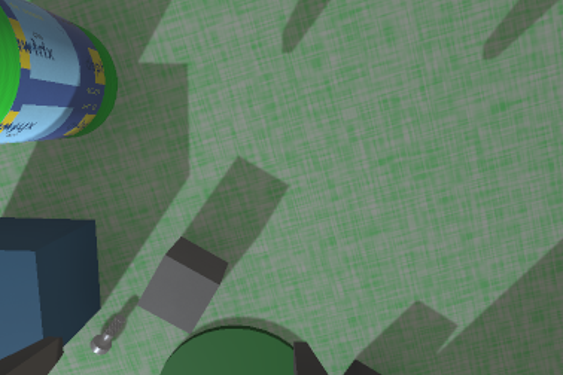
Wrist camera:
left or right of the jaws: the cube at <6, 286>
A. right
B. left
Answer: B
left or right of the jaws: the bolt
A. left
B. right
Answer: A
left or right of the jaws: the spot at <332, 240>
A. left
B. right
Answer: B
